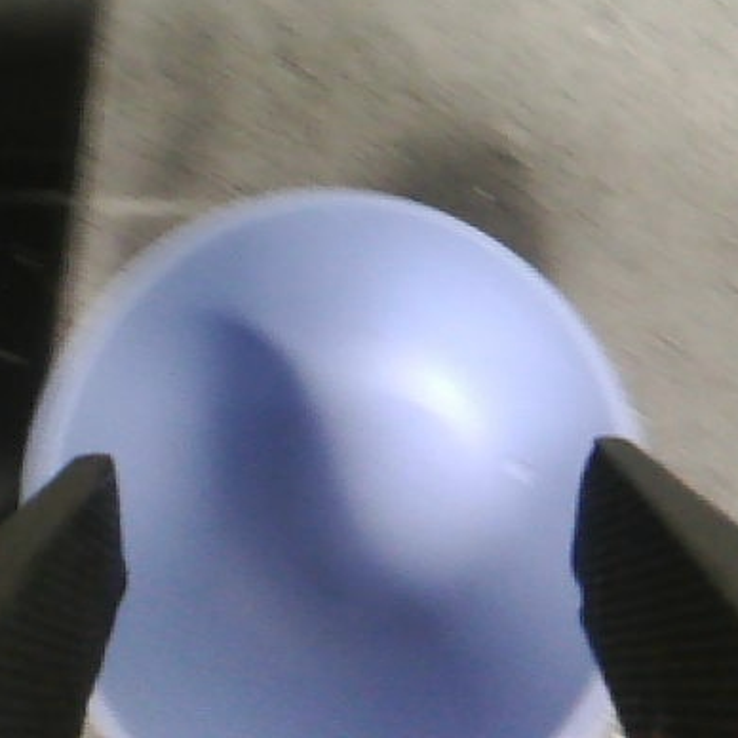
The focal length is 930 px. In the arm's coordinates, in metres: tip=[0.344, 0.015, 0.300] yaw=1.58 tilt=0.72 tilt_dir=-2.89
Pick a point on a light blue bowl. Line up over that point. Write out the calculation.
Light blue bowl: pixel (345, 404)
Going straight down, the gripper lands at: (480, 551)
Offset right in the picture: about -0.039 m
Offset up in the picture: about 0.045 m
Picture right, in the arm's axes = (cos(yaw), sin(yaw)) = (cos(1.58), sin(1.58)) = (-0.009, 1.000)
Picture up, in the arm's axes = (-sin(yaw), cos(yaw)) = (-1.000, -0.009)
Move = offset right * picture right + offset up * picture up = -0.039 * (-0.009, 1.000) + 0.045 * (-1.000, -0.009) = (-0.045, -0.039) m
Goal = tip + move = (0.344, 0.015) + (-0.045, -0.039) = (0.299, -0.024) m
Length of the move = sqrt((-0.045)^2 + (-0.039)^2) = 0.060 m
Already lined up (within 0.02 m)? 0.060 >= 0.02, so no
